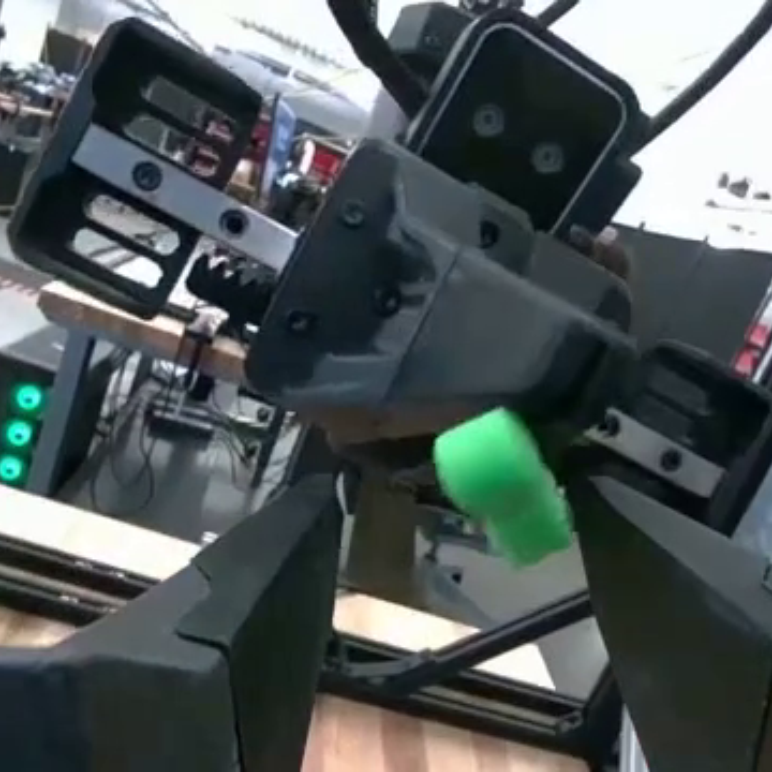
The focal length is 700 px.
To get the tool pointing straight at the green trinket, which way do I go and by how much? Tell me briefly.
Needs 0.1 inches to the right and 0.4 inches up to point at the green trinket.

